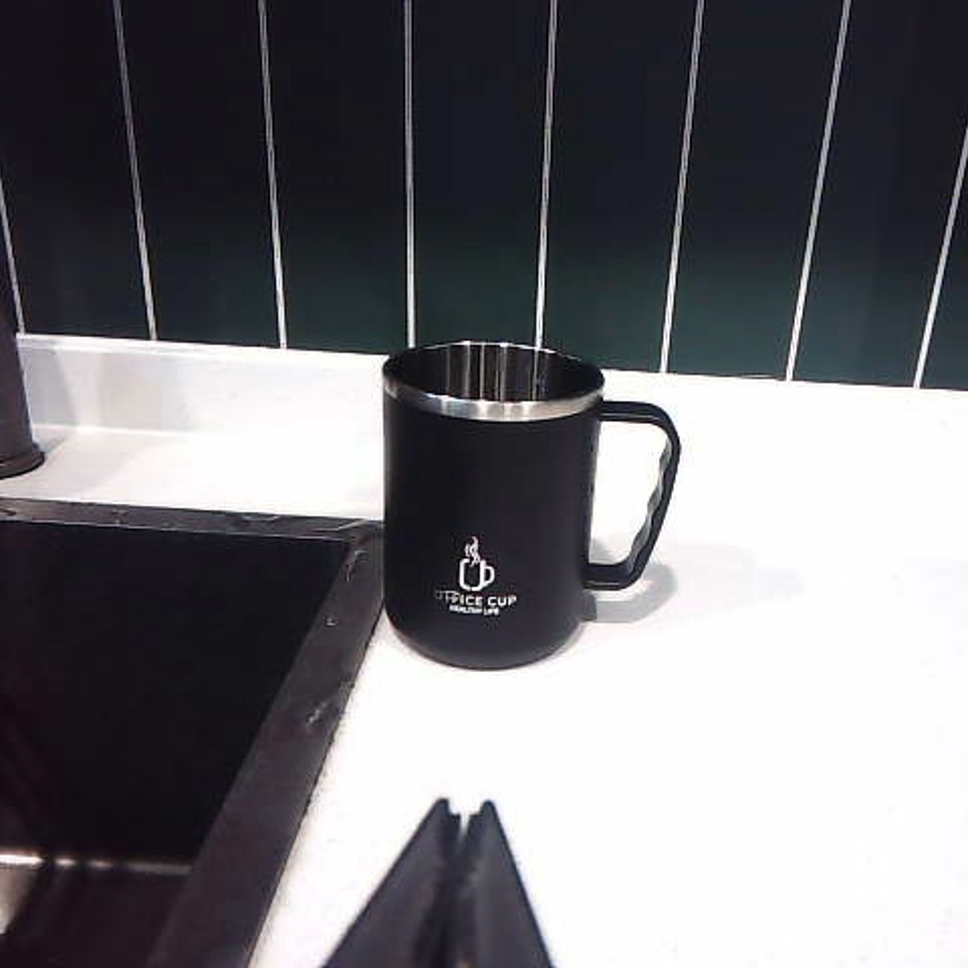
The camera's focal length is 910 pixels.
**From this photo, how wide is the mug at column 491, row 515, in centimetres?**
About 11.1 centimetres, judging by the image.

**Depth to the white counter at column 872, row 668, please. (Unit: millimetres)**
Roughly 374 millimetres from the viewpoint.

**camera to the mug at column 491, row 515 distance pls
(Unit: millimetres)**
I'd say 327 millimetres.

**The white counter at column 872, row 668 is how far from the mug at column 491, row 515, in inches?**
The distance is about 6.7 inches.

